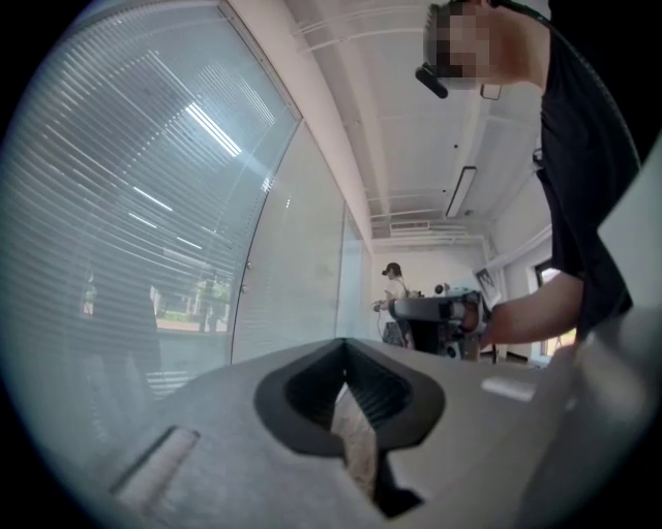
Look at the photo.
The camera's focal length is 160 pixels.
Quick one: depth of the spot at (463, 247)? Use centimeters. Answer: About 320.3 cm.
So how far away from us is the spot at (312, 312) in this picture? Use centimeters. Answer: I'd say 103.5 cm.
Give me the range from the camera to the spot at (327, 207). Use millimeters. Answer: Approximately 1361 mm.
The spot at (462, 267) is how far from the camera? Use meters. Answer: Approximately 3.077 m.
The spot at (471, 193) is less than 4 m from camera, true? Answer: Yep.
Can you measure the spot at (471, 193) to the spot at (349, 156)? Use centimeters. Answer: They're about 251.9 cm apart.
